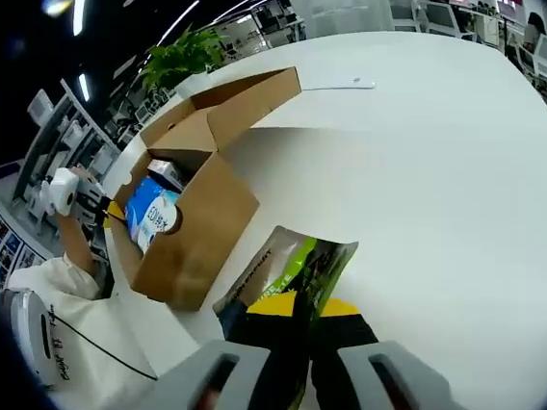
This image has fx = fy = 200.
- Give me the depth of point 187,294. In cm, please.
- 18.5 cm
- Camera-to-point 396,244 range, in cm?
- 14.9 cm
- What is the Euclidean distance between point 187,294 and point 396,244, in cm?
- 20.9 cm
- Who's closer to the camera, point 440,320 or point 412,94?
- Point 440,320
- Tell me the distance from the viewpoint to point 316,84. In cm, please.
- 37.8 cm
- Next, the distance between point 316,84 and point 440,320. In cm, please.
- 45.5 cm
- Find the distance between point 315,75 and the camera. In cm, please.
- 40.9 cm
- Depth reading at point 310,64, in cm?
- 47.9 cm
